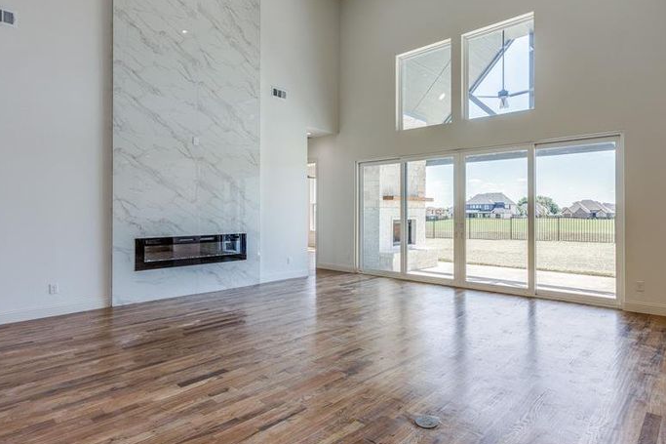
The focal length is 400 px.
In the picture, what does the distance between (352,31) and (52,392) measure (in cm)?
772

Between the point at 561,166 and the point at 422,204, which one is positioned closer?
the point at 561,166

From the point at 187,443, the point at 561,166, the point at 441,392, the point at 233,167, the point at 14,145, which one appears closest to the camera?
the point at 187,443

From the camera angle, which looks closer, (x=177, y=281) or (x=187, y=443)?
(x=187, y=443)

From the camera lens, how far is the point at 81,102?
5177mm

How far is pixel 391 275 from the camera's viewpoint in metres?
7.54

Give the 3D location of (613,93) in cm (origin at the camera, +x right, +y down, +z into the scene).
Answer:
(367, -168, 497)

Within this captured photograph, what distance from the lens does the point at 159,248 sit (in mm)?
5789

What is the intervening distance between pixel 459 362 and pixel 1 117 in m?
5.46

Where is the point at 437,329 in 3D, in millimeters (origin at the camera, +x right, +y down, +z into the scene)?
(1124, 1141, 4227)

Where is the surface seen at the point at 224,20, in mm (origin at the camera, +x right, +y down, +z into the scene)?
(-1749, -3281, 6470)

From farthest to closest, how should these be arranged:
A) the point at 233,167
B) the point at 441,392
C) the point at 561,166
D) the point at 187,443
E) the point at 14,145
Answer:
the point at 233,167 > the point at 561,166 > the point at 14,145 > the point at 441,392 > the point at 187,443

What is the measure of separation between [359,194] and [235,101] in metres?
2.97

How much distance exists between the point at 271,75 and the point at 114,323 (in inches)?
188

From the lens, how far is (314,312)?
5013mm

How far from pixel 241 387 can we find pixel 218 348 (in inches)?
36.6

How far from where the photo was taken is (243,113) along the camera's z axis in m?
6.74

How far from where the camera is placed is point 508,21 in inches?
233

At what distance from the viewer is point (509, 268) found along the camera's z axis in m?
6.04

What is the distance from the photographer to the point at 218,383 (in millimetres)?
3015

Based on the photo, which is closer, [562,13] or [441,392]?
[441,392]

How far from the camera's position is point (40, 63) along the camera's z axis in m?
4.84

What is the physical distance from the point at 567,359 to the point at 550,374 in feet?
1.40
